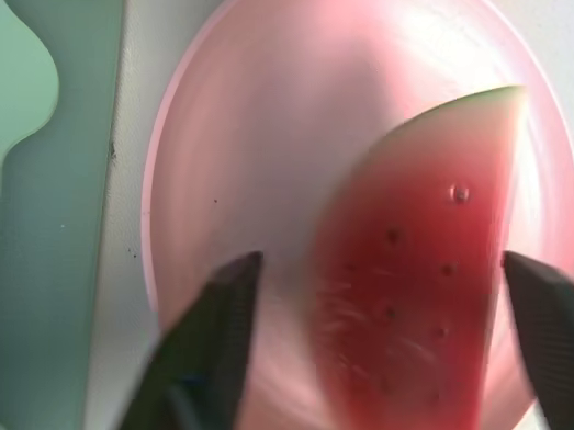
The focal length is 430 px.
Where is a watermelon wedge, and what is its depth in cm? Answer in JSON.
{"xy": [411, 233], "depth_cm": 12.4}
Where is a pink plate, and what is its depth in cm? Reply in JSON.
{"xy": [308, 66], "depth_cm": 14.4}
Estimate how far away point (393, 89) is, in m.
0.16
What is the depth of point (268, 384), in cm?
13.8
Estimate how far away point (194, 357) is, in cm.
8.2
